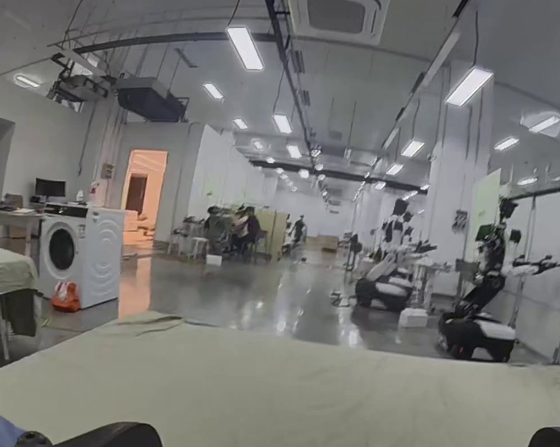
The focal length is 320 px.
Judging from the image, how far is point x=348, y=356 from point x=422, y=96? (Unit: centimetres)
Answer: 756 centimeters
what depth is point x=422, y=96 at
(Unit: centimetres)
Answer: 691 centimeters
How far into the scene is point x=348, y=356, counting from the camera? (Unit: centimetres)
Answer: 103 centimeters
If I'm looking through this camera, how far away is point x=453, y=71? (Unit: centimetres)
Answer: 590 centimeters
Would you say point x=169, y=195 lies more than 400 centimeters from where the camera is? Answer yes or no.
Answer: yes
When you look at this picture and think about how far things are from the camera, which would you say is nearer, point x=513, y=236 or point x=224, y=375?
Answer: point x=224, y=375
